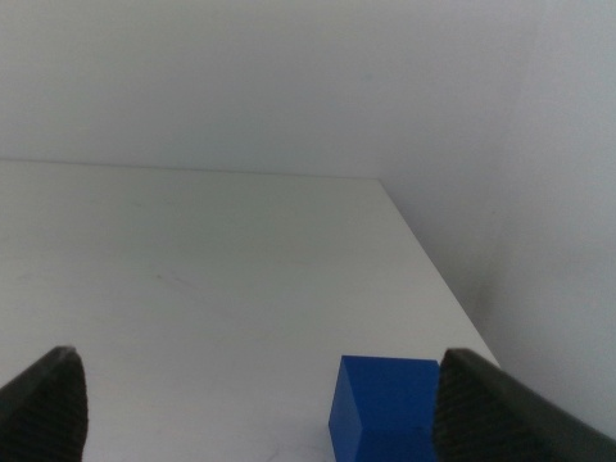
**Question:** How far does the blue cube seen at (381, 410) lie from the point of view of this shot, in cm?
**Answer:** roughly 26.5 cm

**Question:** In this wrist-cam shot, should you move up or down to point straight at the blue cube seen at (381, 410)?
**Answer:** down

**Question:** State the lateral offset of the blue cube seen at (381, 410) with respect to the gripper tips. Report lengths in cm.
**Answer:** 6.0 cm right

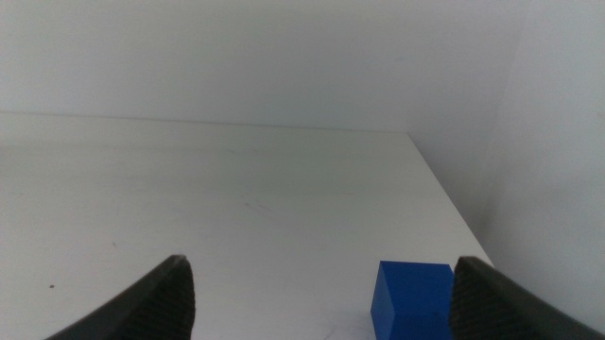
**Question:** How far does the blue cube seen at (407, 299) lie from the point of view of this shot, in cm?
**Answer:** roughly 26.7 cm

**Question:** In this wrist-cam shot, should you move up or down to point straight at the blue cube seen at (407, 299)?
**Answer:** down

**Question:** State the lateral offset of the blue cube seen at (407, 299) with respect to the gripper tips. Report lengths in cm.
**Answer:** 5.8 cm right

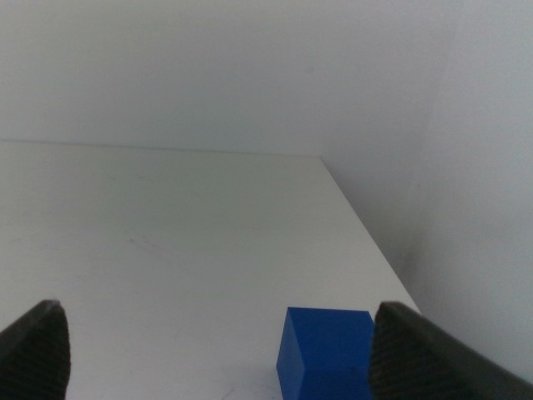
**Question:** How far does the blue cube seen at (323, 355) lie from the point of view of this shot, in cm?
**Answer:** roughly 26.7 cm

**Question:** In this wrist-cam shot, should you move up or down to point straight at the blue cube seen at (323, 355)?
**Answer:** down

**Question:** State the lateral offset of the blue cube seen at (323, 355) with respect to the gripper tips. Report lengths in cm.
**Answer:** 6.0 cm right

